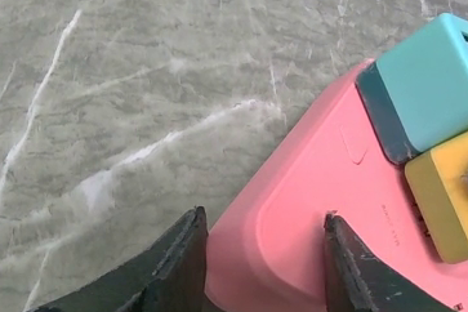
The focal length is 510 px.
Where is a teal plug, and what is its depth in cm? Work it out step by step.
Pixel: (436, 87)
Endpoints: (405, 40), (453, 136)
Size in the image = √((453 − 405)² + (136 − 40)²) = 107 px
Physical size ≈ 3.9 cm
Depth = focal length × physical size ÷ size in the image = 510 × 3.9 ÷ 107 = 18.6 cm
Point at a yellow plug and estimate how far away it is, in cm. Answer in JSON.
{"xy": [467, 226], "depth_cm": 17.2}
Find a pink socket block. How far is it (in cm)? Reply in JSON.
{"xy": [330, 164], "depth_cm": 16.9}
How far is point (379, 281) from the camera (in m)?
0.09
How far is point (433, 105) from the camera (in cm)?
17.7
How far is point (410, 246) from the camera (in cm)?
18.3
